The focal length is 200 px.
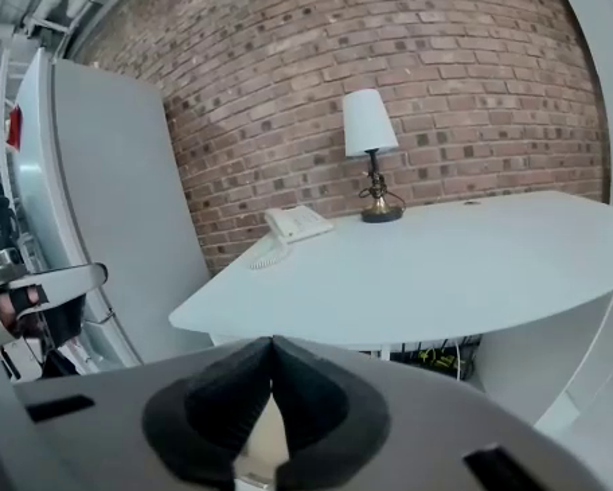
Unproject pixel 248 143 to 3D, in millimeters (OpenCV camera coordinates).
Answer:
(-222, -406, 723)

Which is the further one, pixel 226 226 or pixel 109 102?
pixel 226 226

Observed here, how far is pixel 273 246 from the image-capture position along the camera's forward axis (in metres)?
0.561

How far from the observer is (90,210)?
36.5 cm

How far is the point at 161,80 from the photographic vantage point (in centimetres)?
64.6

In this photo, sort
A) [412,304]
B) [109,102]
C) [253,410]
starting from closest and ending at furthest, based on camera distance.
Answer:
[253,410] → [412,304] → [109,102]

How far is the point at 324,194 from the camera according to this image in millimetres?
751

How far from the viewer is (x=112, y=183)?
43.4 cm

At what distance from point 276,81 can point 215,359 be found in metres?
0.859

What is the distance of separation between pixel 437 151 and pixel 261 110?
0.657 meters

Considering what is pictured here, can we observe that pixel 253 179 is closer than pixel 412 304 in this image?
No

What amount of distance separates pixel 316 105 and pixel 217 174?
490 mm

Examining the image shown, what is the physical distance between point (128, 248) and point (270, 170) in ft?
1.903

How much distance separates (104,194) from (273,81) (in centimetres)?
70.1

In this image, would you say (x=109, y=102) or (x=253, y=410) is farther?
(x=109, y=102)

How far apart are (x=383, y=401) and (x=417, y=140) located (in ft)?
2.612

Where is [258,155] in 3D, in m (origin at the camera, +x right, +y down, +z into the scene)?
(-0.180, -0.354, 0.735)

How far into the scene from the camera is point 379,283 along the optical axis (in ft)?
1.011

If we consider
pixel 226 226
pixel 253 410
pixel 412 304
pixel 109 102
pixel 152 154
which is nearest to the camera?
pixel 253 410

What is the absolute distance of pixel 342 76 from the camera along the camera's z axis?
588 mm

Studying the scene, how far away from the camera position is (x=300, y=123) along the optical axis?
67.0 centimetres

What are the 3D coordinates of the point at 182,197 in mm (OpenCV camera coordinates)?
(-533, -211, 759)

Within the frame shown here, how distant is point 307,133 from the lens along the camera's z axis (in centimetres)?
68.1
